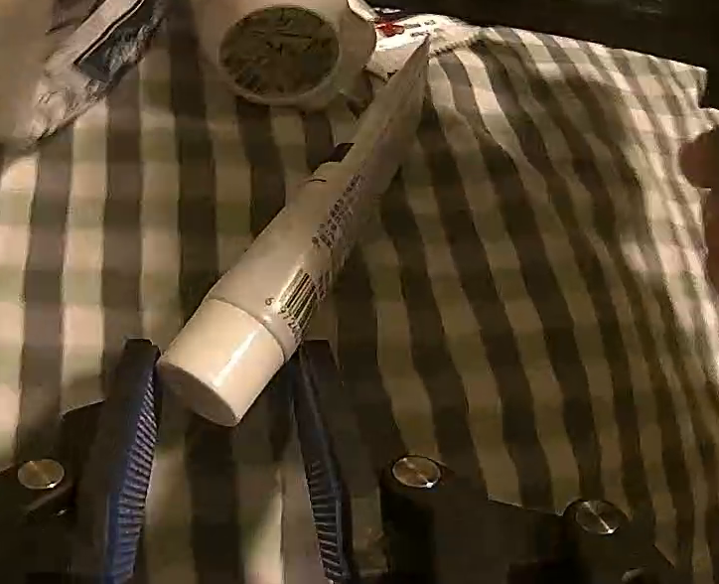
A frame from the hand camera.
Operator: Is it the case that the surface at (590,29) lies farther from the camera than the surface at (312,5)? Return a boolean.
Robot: false
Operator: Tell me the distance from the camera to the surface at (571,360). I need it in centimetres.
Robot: ~15.9 centimeters
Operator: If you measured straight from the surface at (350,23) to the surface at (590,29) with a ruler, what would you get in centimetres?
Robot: ~6.2 centimeters
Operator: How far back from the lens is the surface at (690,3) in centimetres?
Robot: ~9.2 centimeters
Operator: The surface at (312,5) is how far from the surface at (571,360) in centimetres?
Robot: ~11.3 centimeters
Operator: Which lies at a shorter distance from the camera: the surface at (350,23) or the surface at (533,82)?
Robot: the surface at (350,23)
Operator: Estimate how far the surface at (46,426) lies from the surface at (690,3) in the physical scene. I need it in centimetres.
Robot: ~15.0 centimeters
